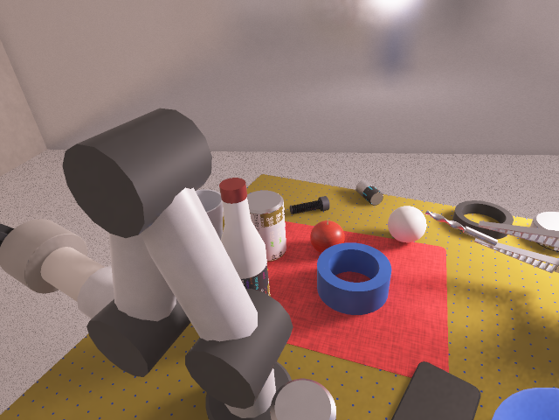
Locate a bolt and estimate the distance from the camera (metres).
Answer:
(311, 206), 0.756 metres

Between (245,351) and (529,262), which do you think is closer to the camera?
(245,351)

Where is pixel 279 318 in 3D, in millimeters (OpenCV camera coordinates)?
(0, 107, 359)

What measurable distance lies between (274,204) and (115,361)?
1.061 ft

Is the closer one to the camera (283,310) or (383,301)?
(283,310)

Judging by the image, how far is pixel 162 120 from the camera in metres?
0.28

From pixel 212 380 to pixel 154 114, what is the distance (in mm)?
243

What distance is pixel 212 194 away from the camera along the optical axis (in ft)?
2.29

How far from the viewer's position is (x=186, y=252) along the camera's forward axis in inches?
11.38

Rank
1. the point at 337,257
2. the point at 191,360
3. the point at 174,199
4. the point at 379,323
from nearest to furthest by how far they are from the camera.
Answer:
1. the point at 174,199
2. the point at 191,360
3. the point at 379,323
4. the point at 337,257

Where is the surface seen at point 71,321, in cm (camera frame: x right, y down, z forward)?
(-101.9, 54.5, 176.7)

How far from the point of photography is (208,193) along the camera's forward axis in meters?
0.70

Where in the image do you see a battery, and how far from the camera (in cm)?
(369,192), 77.3 cm

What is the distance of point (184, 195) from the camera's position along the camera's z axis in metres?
0.29

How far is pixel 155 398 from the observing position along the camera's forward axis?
441 mm

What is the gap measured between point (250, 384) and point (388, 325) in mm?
272

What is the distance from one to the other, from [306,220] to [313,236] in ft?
0.39

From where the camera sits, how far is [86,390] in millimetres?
455

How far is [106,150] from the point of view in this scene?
23.8 cm
